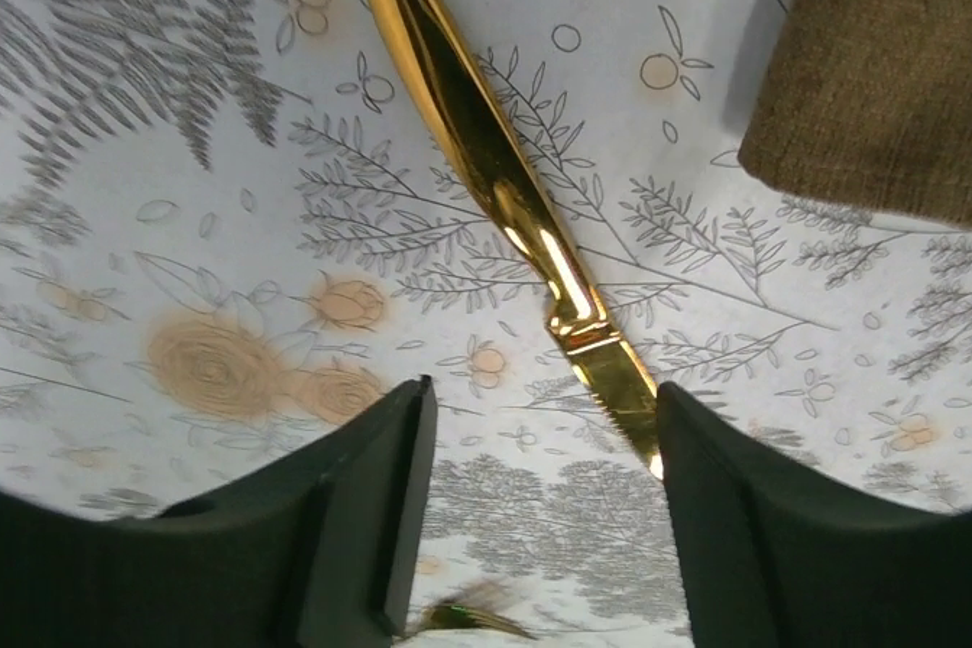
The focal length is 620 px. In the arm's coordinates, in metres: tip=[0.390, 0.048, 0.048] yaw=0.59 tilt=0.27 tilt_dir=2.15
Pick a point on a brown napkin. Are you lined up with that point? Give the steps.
Brown napkin: pixel (959, 104)
Where the gripper would land: (543, 301)
Offset right in the image ≈ 0.081 m
Offset up in the image ≈ 0.065 m
Image right, in the arm's axes = (cos(yaw), sin(yaw)) = (cos(0.59), sin(0.59)) = (0.831, 0.556)
Image up, in the arm's axes = (-sin(yaw), cos(yaw)) = (-0.556, 0.831)
Move = offset right × image right + offset up × image up = 0.081 × (0.831, 0.556) + 0.065 × (-0.556, 0.831) = (0.031, 0.099) m
New position = tip + move = (0.390, 0.048) + (0.031, 0.099) = (0.421, 0.147) m
Length of the move = √(0.031² + 0.099²) = 0.104 m
Lined up (within 0.02 m)? 0.104 ≥ 0.02, so no
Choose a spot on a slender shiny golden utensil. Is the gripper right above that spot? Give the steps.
Slender shiny golden utensil: pixel (434, 62)
Where the gripper would land: (543, 301)
Offset right in the image ≈ -0.023 m
Offset up in the image ≈ 0.067 m
Image right, in the arm's axes = (cos(yaw), sin(yaw)) = (cos(0.59), sin(0.59)) = (0.831, 0.556)
Image up, in the arm's axes = (-sin(yaw), cos(yaw)) = (-0.556, 0.831)
Move = offset right × image right + offset up × image up = -0.023 × (0.831, 0.556) + 0.067 × (-0.556, 0.831) = (-0.056, 0.043) m
New position = tip + move = (0.390, 0.048) + (-0.056, 0.043) = (0.334, 0.091) m
Length of the move = √((-0.056)² + 0.043²) = 0.071 m
Lined up (within 0.02 m)? 0.071 ≥ 0.02, so no
